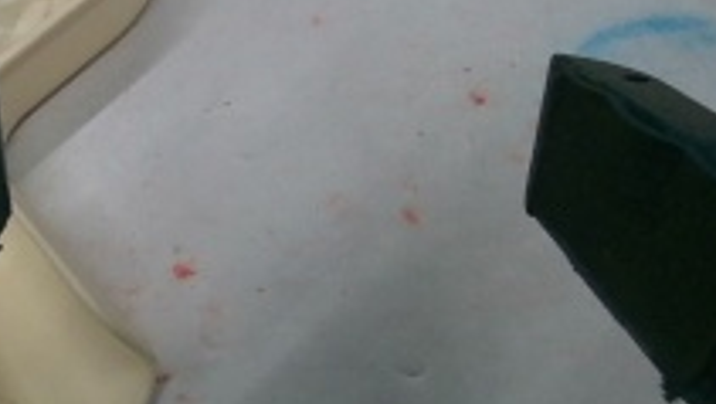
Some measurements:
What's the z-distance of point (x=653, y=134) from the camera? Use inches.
3.4
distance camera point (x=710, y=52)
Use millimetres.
155
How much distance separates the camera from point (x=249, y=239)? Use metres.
0.148
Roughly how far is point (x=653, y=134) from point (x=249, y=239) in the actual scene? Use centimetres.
8.3
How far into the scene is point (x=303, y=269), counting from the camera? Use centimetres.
14.4
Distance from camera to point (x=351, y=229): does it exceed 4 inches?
yes
